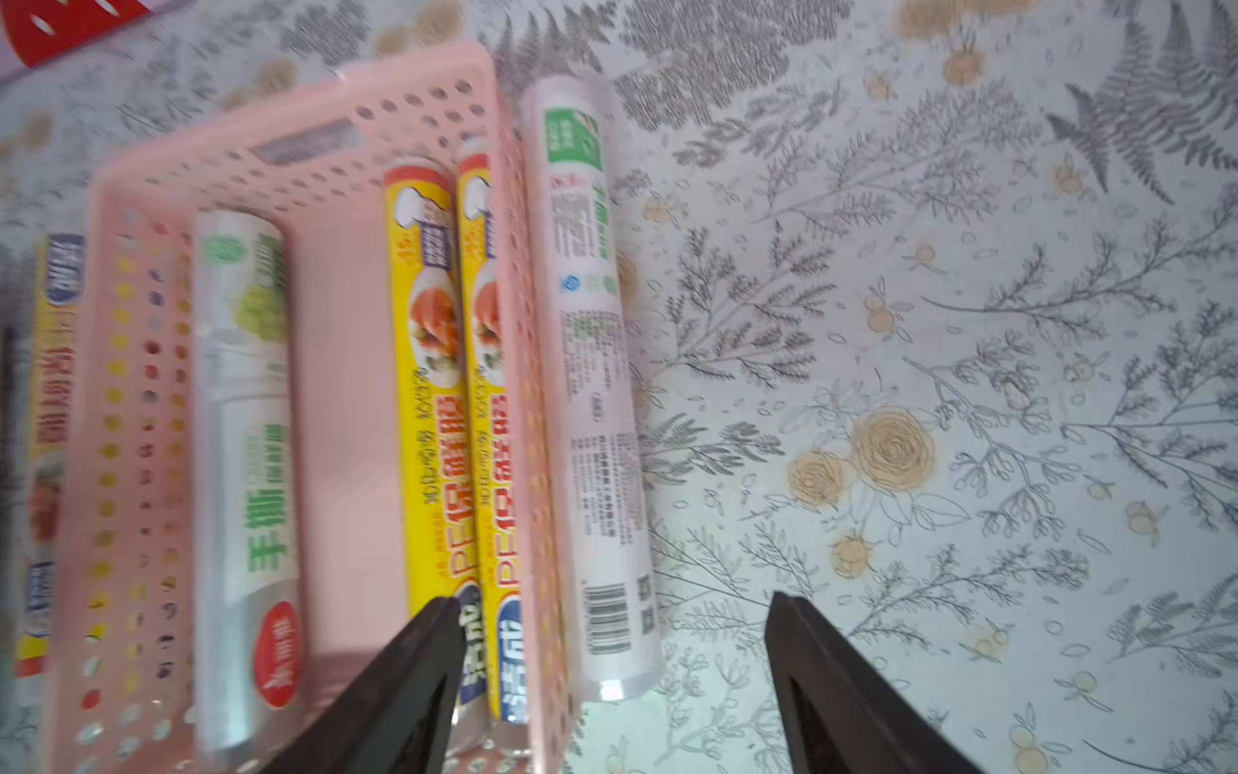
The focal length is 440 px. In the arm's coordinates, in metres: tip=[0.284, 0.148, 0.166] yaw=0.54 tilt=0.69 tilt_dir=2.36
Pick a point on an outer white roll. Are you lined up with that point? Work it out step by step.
Outer white roll: pixel (590, 417)
Going straight down, the gripper lands at: (668, 536)
Gap right in the picture ≈ -0.033 m
Gap up in the picture ≈ 0.057 m
Picture right, in the arm's axes = (cos(yaw), sin(yaw)) = (cos(0.54), sin(0.54)) = (0.858, 0.514)
Picture up, in the arm's axes = (-sin(yaw), cos(yaw)) = (-0.514, 0.858)
Move = gap right × picture right + gap up × picture up = -0.033 × (0.858, 0.514) + 0.057 × (-0.514, 0.858) = (-0.058, 0.032) m
Target = tip + move = (0.284, 0.148) + (-0.058, 0.032) = (0.226, 0.180) m
Length of the move = √((-0.058)² + 0.032²) = 0.066 m
Lined up (within 0.02 m)? 0.066 ≥ 0.02, so no
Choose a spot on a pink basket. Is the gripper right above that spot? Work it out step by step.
Pink basket: pixel (402, 108)
Going straight down, the gripper lands at: (668, 536)
Gap right in the picture ≈ -0.139 m
Gap up in the picture ≈ 0.216 m
Picture right, in the arm's axes = (cos(yaw), sin(yaw)) = (cos(0.54), sin(0.54)) = (0.858, 0.514)
Picture up, in the arm's axes = (-sin(yaw), cos(yaw)) = (-0.514, 0.858)
Move = gap right × picture right + gap up × picture up = -0.139 × (0.858, 0.514) + 0.216 × (-0.514, 0.858) = (-0.230, 0.114) m
Target = tip + move = (0.284, 0.148) + (-0.230, 0.114) = (0.054, 0.262) m
Length of the move = √((-0.230)² + 0.114²) = 0.257 m
Lined up (within 0.02 m)? 0.257 ≥ 0.02, so no
